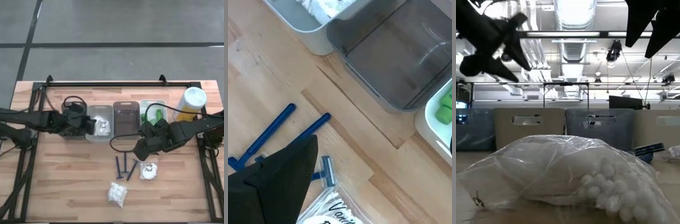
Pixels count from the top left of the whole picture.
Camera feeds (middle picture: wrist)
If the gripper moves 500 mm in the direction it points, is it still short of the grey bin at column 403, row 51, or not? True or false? false
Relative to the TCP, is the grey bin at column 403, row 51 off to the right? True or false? true
